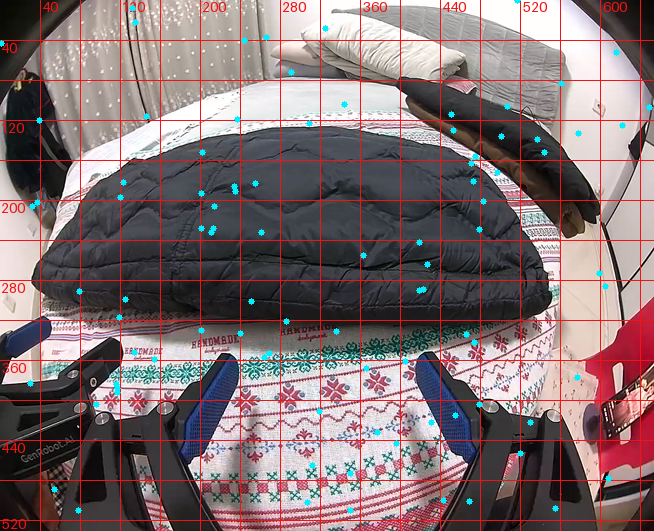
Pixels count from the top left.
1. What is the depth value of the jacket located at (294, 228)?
17 cm
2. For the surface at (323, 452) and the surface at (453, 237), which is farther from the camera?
The surface at (453, 237)
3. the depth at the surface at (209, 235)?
16 cm
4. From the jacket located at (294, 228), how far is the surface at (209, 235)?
6 cm
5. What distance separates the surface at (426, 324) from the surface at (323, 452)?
11 cm
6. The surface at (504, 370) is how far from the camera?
17 cm
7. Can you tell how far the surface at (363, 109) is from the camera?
56 cm
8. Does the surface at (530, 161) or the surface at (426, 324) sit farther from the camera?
The surface at (530, 161)
